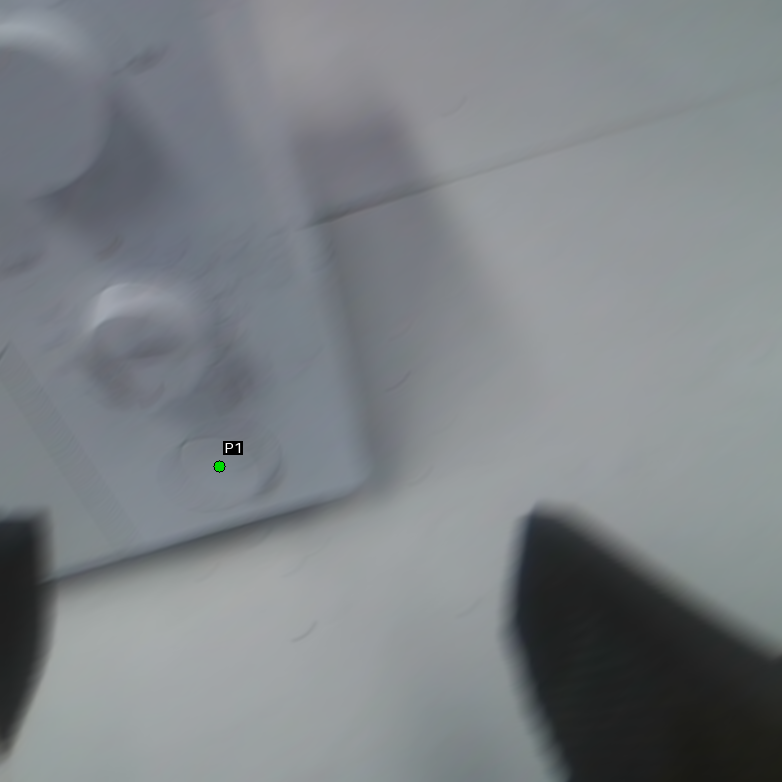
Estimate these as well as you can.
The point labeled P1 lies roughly 6.3 inches from the fingertips.
